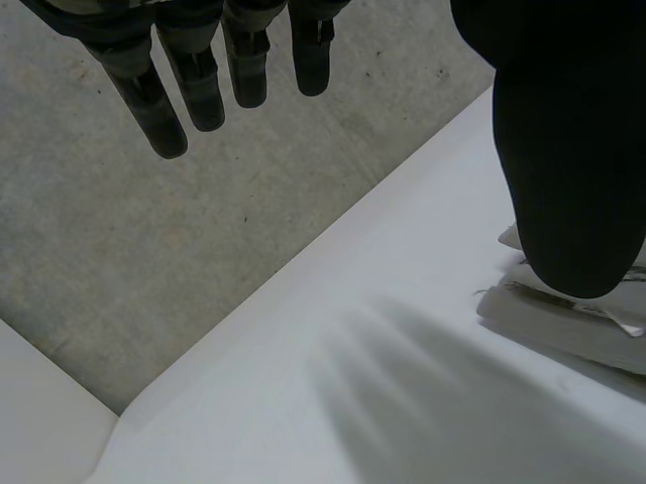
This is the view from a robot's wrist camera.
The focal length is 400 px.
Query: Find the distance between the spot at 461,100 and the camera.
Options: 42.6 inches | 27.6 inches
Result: 27.6 inches
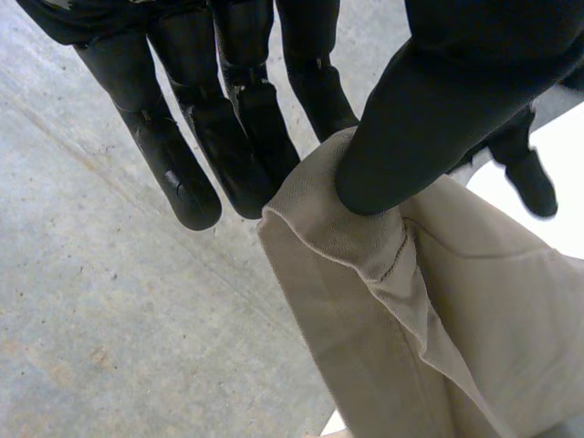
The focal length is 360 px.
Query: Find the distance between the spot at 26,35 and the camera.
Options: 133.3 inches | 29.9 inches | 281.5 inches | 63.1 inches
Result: 29.9 inches
